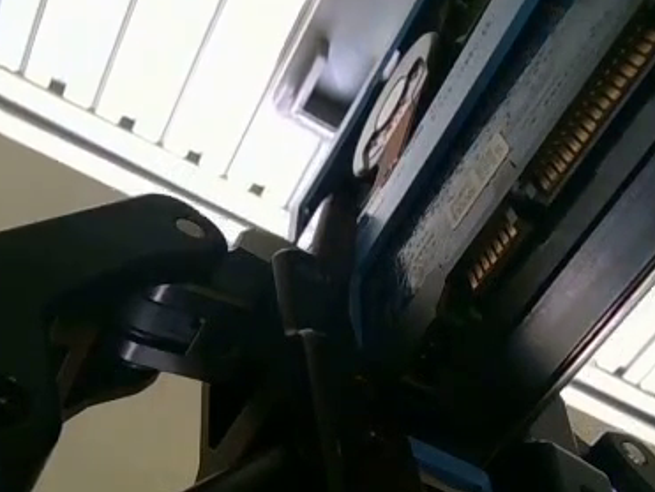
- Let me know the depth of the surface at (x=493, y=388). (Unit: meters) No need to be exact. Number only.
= 0.10
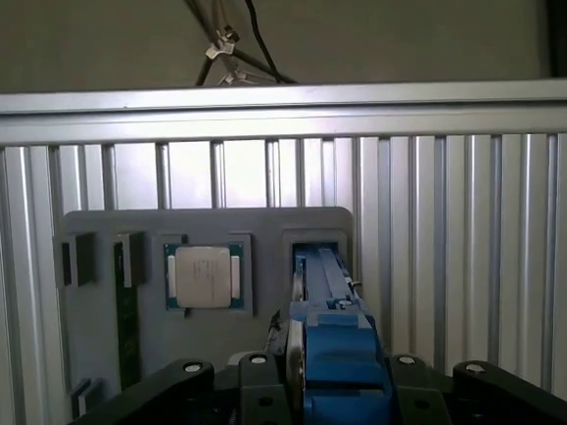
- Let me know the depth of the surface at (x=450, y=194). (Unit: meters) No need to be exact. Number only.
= 0.28
